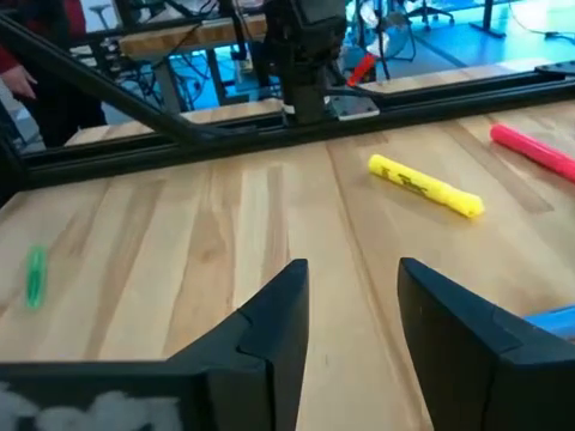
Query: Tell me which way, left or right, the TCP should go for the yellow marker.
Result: right
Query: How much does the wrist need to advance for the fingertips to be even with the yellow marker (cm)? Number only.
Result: 24.1
